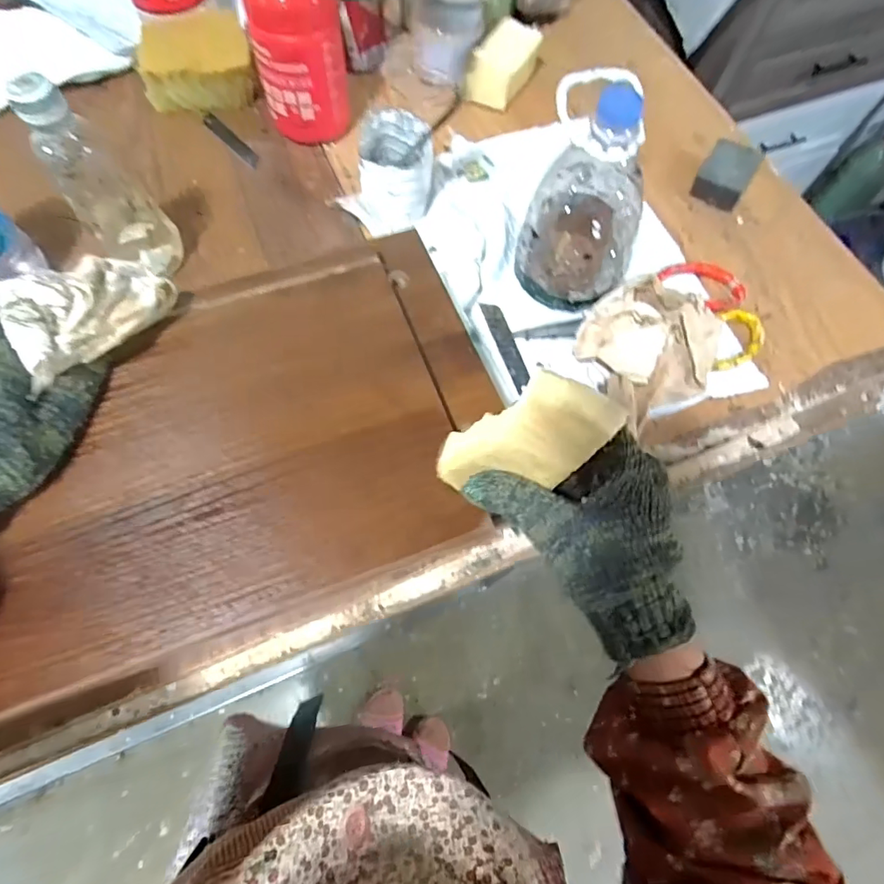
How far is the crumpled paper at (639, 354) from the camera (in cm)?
43.6
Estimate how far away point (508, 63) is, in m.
0.535
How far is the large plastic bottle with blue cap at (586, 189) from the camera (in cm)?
41.9
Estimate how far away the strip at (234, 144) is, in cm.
52.9
